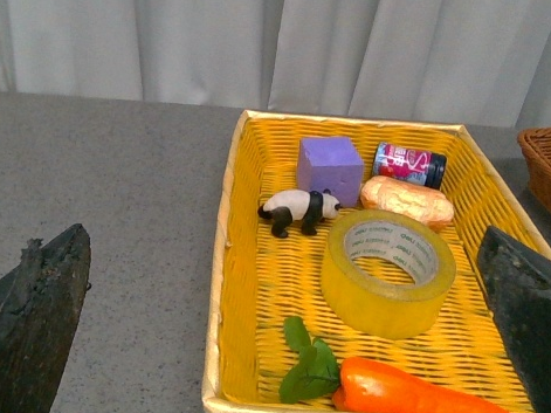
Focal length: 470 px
On which side should I place a label so it stays clear of the tape, left or right?
[1] left
[2] right
1
Does the right side of the frame lie nearer to the tape than the left side does?
[1] no
[2] yes
2
